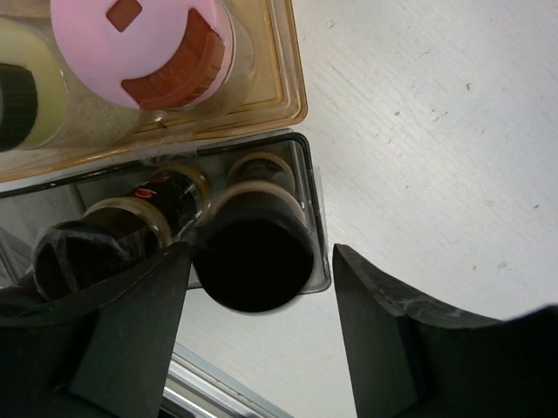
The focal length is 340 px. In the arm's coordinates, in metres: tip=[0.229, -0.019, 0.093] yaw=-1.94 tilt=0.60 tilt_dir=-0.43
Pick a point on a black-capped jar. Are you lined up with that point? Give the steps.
Black-capped jar: at (253, 261)
Where the gripper would land if lowered vertically: (260, 250)
Gap right in the picture ≈ -0.002 m
Gap up in the picture ≈ 0.014 m, after correcting for the viewing angle (in raw pixels, the point is below the landing spot)
Picture right, in the arm's axes = (cos(yaw), sin(yaw)) = (cos(-1.94), sin(-1.94)) = (-0.361, -0.933)
Picture up, in the arm's axes = (-sin(yaw), cos(yaw)) = (0.933, -0.361)
Move = gap right × picture right + gap up × picture up = -0.002 × (-0.361, -0.933) + 0.014 × (0.933, -0.361) = (0.014, -0.003) m
Goal = tip + move = (0.229, -0.019) + (0.014, -0.003) = (0.243, -0.022) m
Length of the move = √(0.014² + (-0.003)²) = 0.014 m
Lined up (within 0.02 m)? 0.014 < 0.02, so yes
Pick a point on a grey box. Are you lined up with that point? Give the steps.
Grey box: at (311, 187)
Where the gripper would land if lowered vertically: (260, 250)
Gap right in the picture ≈ 0.023 m
Gap up in the picture ≈ 0.025 m
Picture right, in the arm's axes = (cos(yaw), sin(yaw)) = (cos(-1.94), sin(-1.94)) = (-0.361, -0.933)
Picture up, in the arm's axes = (-sin(yaw), cos(yaw)) = (0.933, -0.361)
Move = gap right × picture right + gap up × picture up = 0.023 × (-0.361, -0.933) + 0.025 × (0.933, -0.361) = (0.015, -0.030) m
Goal = tip + move = (0.229, -0.019) + (0.015, -0.030) = (0.244, -0.049) m
Length of the move = √(0.015² + (-0.030)²) = 0.034 m
Lined up (within 0.02 m)? 0.034 ≥ 0.02, so no
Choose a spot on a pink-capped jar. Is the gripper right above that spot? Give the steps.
Pink-capped jar: at (139, 39)
Where the gripper would land if lowered vertically: (260, 250)
Gap right in the picture ≈ -0.033 m
Gap up in the picture ≈ 0.078 m
Picture right, in the arm's axes = (cos(yaw), sin(yaw)) = (cos(-1.94), sin(-1.94)) = (-0.361, -0.933)
Picture up, in the arm's axes = (-sin(yaw), cos(yaw)) = (0.933, -0.361)
Move = gap right × picture right + gap up × picture up = -0.033 × (-0.361, -0.933) + 0.078 × (0.933, -0.361) = (0.085, 0.003) m
Goal = tip + move = (0.229, -0.019) + (0.085, 0.003) = (0.314, -0.016) m
Length of the move = √(0.085² + 0.003²) = 0.085 m
Lined up (within 0.02 m)? 0.085 ≥ 0.02, so no
